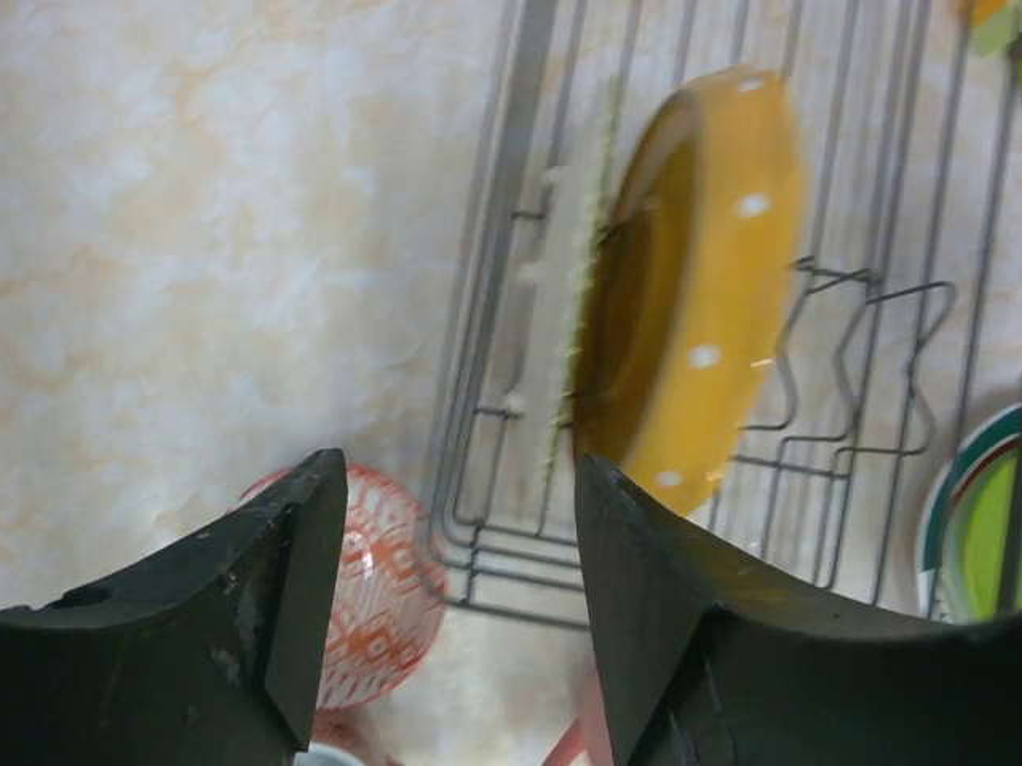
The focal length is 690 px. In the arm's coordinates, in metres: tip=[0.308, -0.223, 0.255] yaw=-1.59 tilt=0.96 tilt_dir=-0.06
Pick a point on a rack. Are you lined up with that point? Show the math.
Rack: pixel (903, 358)
Spot straight below the gripper: (432, 457)
Gap right in the image ≈ 0.276 m
Gap up in the image ≈ 0.057 m
Image right, in the arm's axes = (cos(yaw), sin(yaw)) = (cos(-1.59), sin(-1.59)) = (-0.019, -1.000)
Image up, in the arm's axes = (-sin(yaw), cos(yaw)) = (1.000, -0.019)
Move = gap right × image right + gap up × image up = 0.276 × (-0.019, -1.000) + 0.057 × (1.000, -0.019) = (0.052, -0.277) m
Target = tip + move = (0.308, -0.223) + (0.052, -0.277) = (0.360, -0.500) m
Distance to move = √(0.052² + (-0.277)²) = 0.282 m
Lined up (within 0.02 m)? 0.282 ≥ 0.02, so no
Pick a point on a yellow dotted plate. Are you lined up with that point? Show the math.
Yellow dotted plate: pixel (690, 291)
Spot straight below the gripper: (432, 457)
Gap right in the image ≈ 0.073 m
Gap up in the image ≈ 0.052 m
Image right, in the arm's axes = (cos(yaw), sin(yaw)) = (cos(-1.59), sin(-1.59)) = (-0.019, -1.000)
Image up, in the arm's axes = (-sin(yaw), cos(yaw)) = (1.000, -0.019)
Move = gap right × image right + gap up × image up = 0.073 × (-0.019, -1.000) + 0.052 × (1.000, -0.019) = (0.051, -0.074) m
Target = tip + move = (0.308, -0.223) + (0.051, -0.074) = (0.359, -0.297) m
Distance to move = √(0.051² + (-0.074)²) = 0.090 m
Lined up (within 0.02 m)? 0.090 ≥ 0.02, so no
